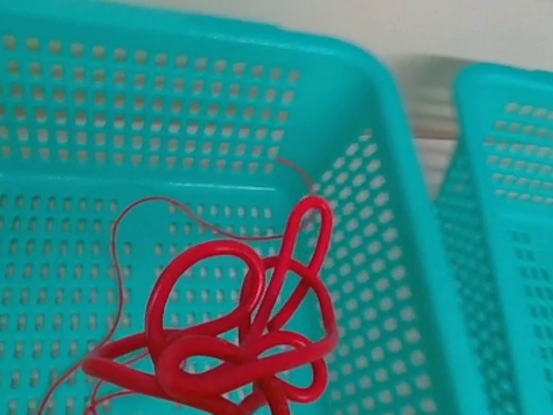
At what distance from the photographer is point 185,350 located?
85 millimetres

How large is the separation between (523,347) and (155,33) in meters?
0.230

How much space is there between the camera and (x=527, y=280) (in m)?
0.374

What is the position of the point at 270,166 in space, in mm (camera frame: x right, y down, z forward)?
(-4, -26, 346)

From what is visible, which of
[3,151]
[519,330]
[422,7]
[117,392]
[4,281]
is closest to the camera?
[519,330]

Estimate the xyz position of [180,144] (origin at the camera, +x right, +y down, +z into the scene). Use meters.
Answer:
(-0.057, -0.037, 0.325)

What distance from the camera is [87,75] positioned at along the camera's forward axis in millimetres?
287

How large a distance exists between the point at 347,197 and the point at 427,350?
10.5 cm

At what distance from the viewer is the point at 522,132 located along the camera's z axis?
1.153 ft

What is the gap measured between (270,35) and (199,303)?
0.152 metres

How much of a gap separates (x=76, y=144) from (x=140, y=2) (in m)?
0.088

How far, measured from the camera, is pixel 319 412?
286mm

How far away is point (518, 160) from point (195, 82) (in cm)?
22.5

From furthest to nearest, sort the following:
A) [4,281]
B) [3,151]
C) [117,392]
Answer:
[3,151], [4,281], [117,392]

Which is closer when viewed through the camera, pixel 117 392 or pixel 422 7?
pixel 117 392

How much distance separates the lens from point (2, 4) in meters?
0.258

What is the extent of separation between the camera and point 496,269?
244 millimetres

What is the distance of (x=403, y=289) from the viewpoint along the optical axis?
249mm

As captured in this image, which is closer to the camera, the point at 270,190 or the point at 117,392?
the point at 117,392

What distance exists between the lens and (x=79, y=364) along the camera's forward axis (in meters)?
0.269

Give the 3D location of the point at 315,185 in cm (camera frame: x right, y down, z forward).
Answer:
(2.4, -1.3, 33.4)

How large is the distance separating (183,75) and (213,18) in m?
0.033

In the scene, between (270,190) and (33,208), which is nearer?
(33,208)
